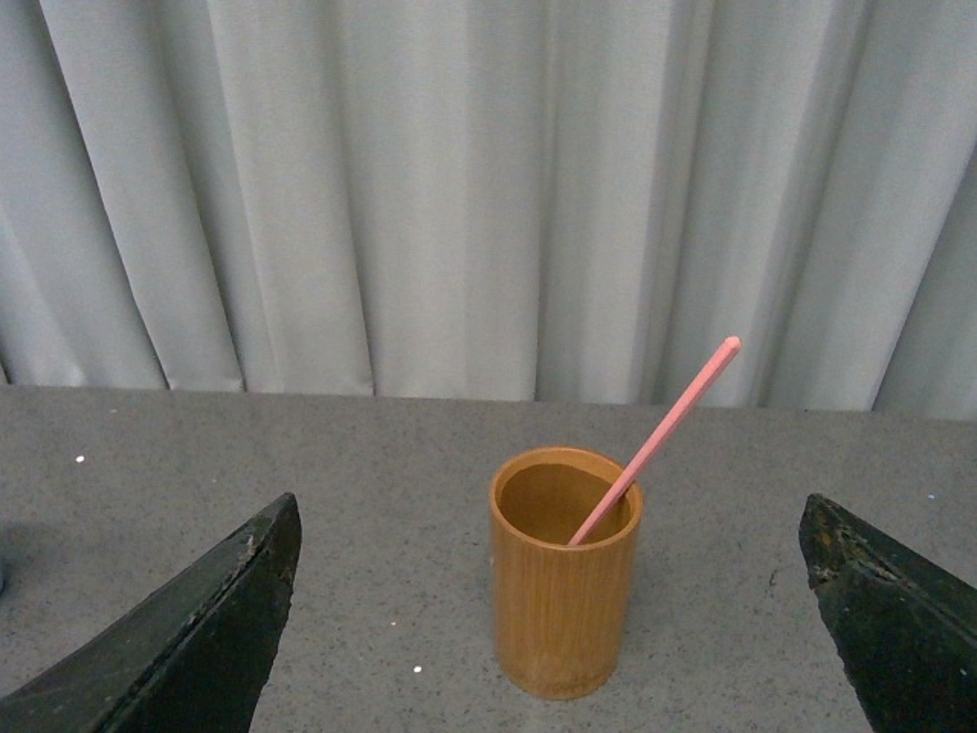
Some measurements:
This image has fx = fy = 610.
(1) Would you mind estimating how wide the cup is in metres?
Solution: around 0.074m
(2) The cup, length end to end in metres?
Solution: around 0.149m
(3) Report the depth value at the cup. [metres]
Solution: around 0.312m
